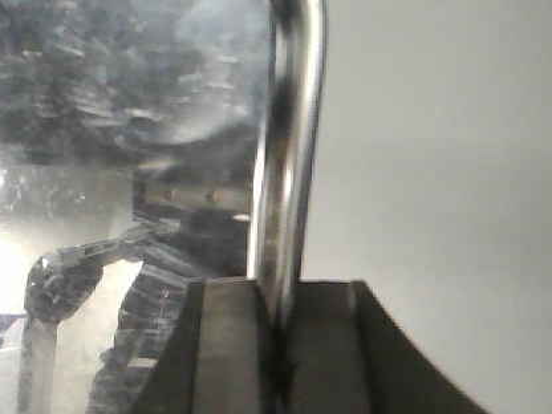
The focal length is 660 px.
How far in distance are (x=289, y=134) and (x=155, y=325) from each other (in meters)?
0.070

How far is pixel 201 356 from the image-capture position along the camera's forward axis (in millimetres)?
96

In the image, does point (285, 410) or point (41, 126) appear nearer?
point (285, 410)

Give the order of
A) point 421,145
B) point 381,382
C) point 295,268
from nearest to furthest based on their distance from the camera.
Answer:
point 381,382 → point 295,268 → point 421,145

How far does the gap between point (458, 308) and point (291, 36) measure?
1.014m

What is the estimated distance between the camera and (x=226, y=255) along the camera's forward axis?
0.575 ft

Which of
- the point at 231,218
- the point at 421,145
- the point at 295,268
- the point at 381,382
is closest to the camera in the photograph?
the point at 381,382

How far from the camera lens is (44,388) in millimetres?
181

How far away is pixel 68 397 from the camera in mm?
180

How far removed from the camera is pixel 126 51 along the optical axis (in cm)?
17.5

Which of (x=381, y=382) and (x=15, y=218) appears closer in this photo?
(x=381, y=382)

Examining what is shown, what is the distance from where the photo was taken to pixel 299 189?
13.1 cm

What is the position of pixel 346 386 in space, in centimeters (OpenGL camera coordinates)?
(0.9, -2.3, -8.9)

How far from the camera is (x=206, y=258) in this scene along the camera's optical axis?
176 mm

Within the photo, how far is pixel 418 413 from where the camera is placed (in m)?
0.077

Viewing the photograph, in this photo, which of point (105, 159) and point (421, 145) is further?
point (421, 145)

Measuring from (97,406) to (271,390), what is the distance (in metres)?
0.099

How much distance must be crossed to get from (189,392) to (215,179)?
0.295ft

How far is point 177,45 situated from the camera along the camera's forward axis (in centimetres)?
16.9

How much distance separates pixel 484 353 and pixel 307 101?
107.3 centimetres

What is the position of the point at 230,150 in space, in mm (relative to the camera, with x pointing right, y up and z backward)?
(-12, 14, -171)

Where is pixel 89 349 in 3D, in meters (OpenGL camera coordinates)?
(-0.049, -0.037, -0.180)
